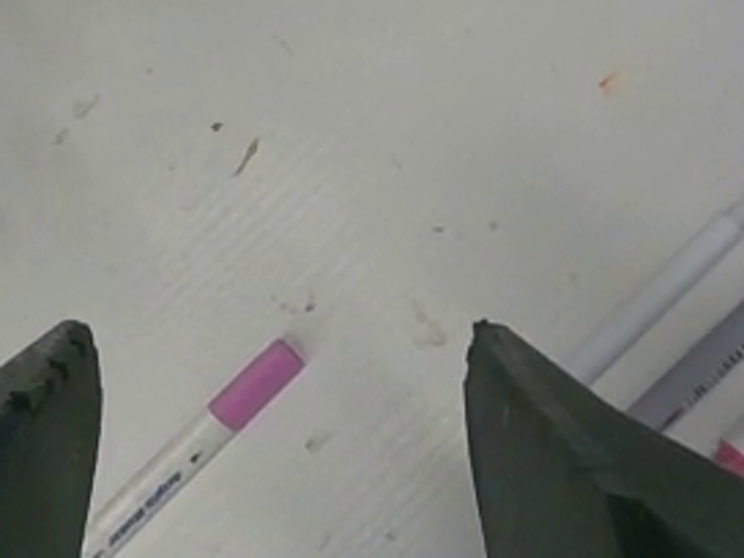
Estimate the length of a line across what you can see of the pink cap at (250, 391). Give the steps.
Real span: about 3.2 cm
Opposite edges: (222, 420), (293, 349)
Apparent span = sqrt((293 - 222)^2 + (420 - 349)^2) = 100 px
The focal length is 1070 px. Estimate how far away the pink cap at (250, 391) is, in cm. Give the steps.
Depth = focal length * real span / apparent span = 1070 * 3.2 / 100 = 34.2 cm
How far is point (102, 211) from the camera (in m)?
0.37
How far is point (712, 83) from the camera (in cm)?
32.1
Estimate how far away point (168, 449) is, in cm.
34.2
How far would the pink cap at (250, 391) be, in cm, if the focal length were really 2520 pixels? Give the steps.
Depth = focal length * real span / apparent span = 2520 * 3.2 / 100 = 80.6 cm
